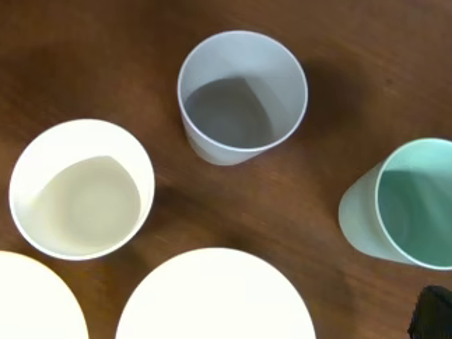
Scrolling through this picture from its upper end, which of the green cup at pixel 421,206 or the white cup at pixel 242,79 do you come across first?
the white cup
If the robot exchanged the positions of the green cup at pixel 421,206 and the white cup at pixel 242,79, would the green cup at pixel 421,206 appear on the left or right of the white cup at pixel 242,79?
left
If the green cup at pixel 421,206 tows the white cup at pixel 242,79 behind it, which way is the pair heading in the image, left or right?
right
